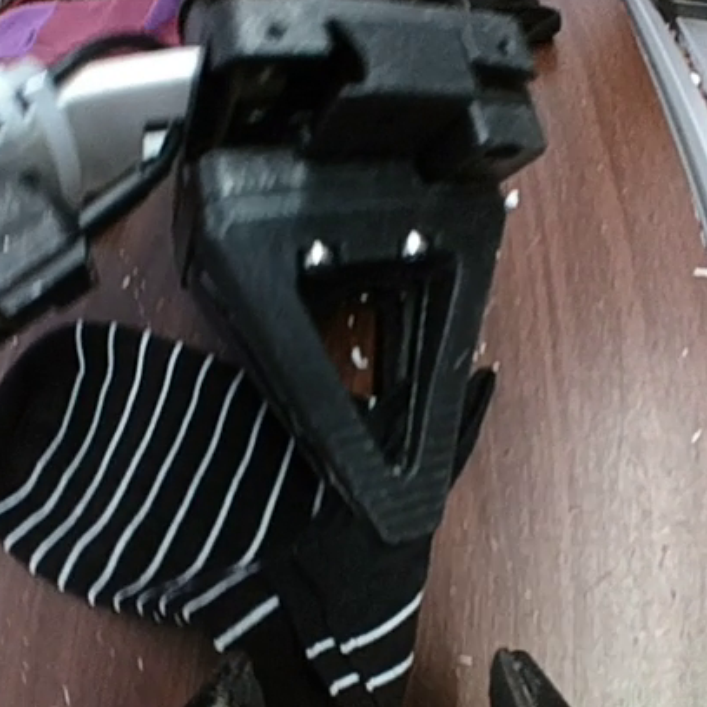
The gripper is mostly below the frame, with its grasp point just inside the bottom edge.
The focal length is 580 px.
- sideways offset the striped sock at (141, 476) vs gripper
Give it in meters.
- left by 0.066 m
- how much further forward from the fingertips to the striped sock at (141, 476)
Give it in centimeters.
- roughly 6.6 cm
